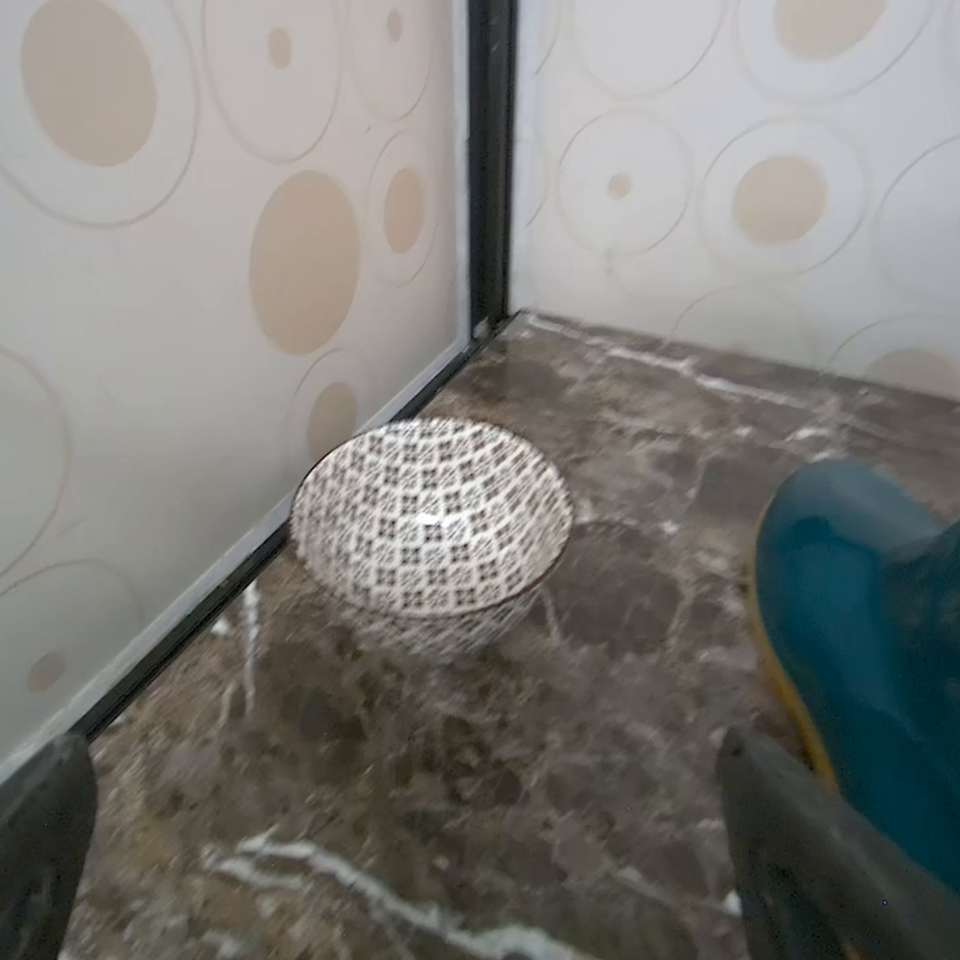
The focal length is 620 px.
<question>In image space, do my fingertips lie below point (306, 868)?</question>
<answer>No.</answer>
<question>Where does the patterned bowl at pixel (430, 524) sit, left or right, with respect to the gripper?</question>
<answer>Going by the photo, right.</answer>
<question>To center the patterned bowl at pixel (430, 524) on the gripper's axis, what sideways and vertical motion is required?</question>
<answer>The gripper should go 0.013 m to the right and 0.100 m down.</answer>
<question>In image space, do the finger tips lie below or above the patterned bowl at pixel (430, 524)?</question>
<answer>In the frame, the finger tips are below the patterned bowl at pixel (430, 524).</answer>
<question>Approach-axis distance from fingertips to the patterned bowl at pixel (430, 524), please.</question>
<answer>0.195 m in the pointing direction.</answer>
